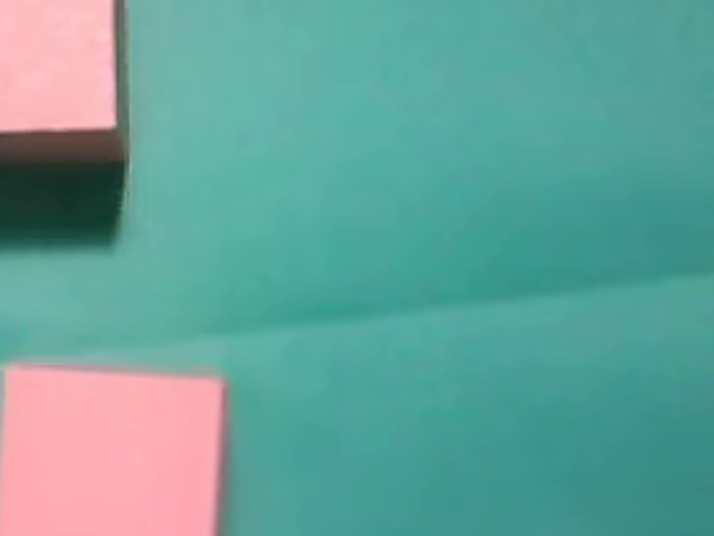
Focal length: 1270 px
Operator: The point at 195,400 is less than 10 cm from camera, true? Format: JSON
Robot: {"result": false}
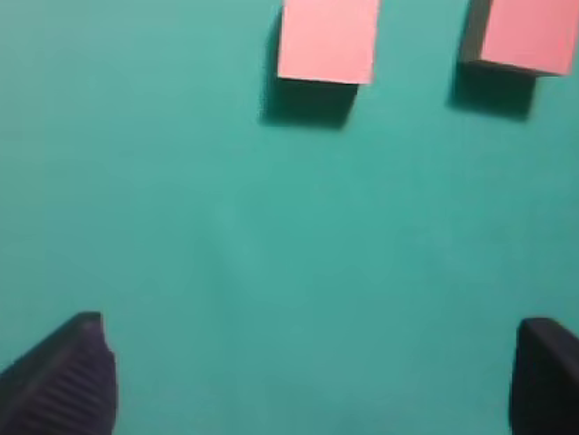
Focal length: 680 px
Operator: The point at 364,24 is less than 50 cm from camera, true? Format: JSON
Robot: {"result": true}
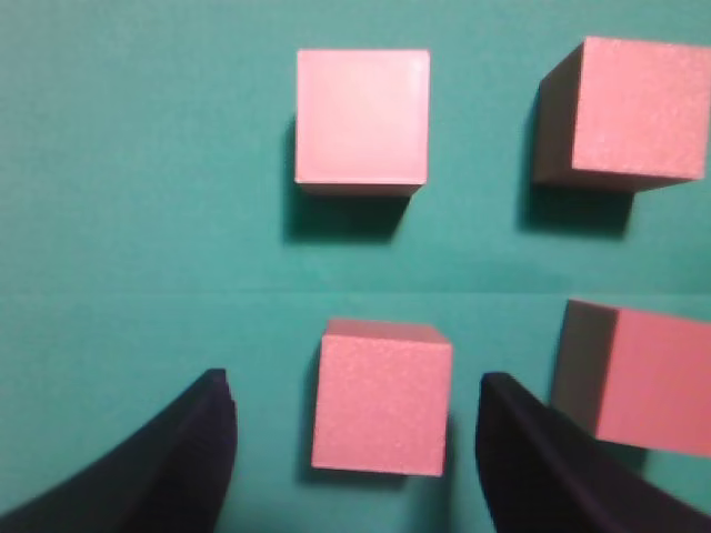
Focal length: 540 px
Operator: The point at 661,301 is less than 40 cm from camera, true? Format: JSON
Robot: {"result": true}
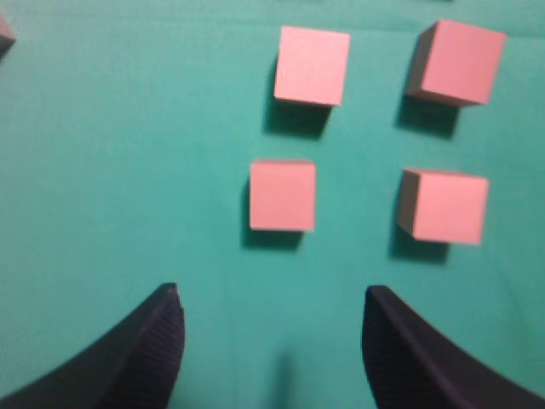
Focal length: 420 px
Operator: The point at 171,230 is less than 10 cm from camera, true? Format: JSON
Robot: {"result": false}
